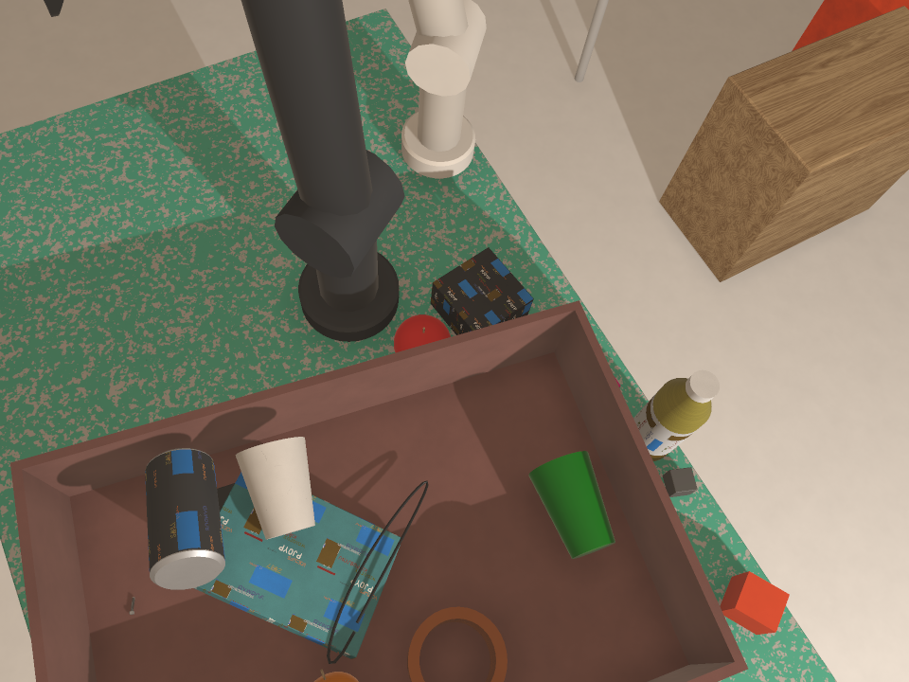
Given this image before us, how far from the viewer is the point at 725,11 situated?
2.460 meters

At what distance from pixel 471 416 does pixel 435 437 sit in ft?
0.166

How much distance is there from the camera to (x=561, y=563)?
0.832 meters

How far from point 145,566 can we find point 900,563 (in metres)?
1.686

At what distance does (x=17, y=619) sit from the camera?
1.551 meters

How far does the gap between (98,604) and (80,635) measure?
40 millimetres

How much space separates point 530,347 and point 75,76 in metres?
1.881

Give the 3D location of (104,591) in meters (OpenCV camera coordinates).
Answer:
(-0.366, 0.262, 0.784)

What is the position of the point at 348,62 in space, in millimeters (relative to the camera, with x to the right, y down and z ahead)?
(-83, -220, 591)

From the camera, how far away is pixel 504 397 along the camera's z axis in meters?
0.908

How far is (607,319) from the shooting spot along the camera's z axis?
1950mm

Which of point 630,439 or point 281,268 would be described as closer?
point 630,439

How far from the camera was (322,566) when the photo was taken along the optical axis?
76.7cm

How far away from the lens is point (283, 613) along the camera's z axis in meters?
0.735

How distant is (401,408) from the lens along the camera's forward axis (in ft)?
2.928

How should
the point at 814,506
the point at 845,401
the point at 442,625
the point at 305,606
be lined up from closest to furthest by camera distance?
the point at 305,606, the point at 442,625, the point at 814,506, the point at 845,401

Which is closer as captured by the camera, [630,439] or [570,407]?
[630,439]
